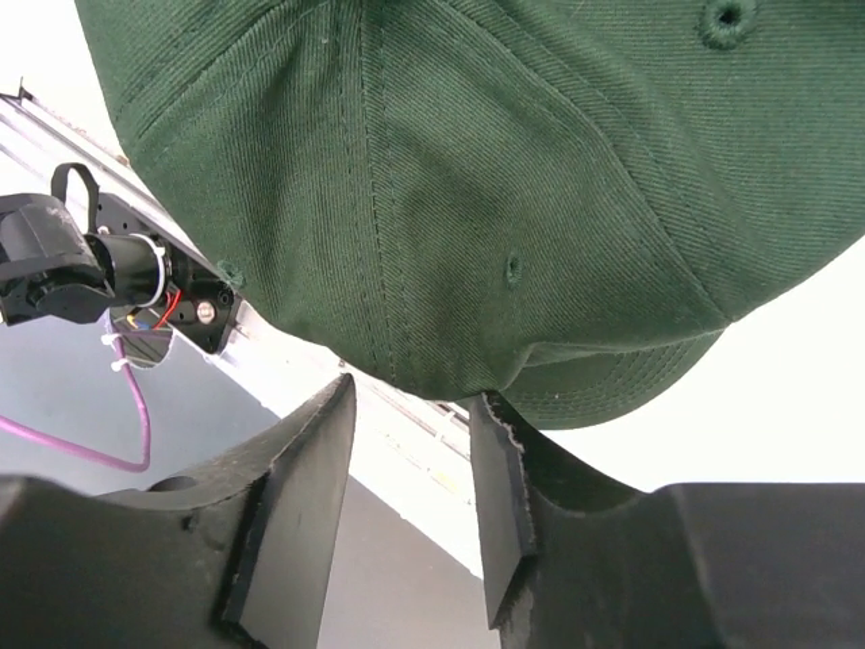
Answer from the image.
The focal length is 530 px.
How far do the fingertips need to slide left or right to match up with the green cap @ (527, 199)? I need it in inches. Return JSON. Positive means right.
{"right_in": 0.9}
